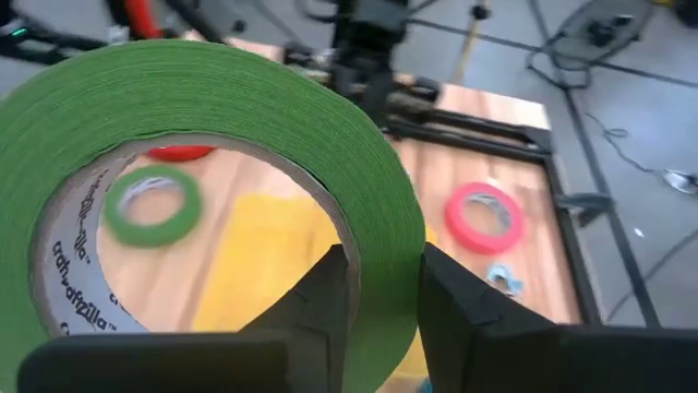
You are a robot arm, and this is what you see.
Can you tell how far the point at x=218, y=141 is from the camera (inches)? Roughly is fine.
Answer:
3 in.
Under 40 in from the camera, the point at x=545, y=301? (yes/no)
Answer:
Yes.
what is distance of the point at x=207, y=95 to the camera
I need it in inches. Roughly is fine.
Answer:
3 in.
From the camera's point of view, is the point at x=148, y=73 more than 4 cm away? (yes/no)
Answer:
Yes.
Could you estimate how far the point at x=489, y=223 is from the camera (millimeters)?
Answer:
564 mm.
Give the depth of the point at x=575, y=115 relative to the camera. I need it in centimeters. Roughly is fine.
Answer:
225 cm.
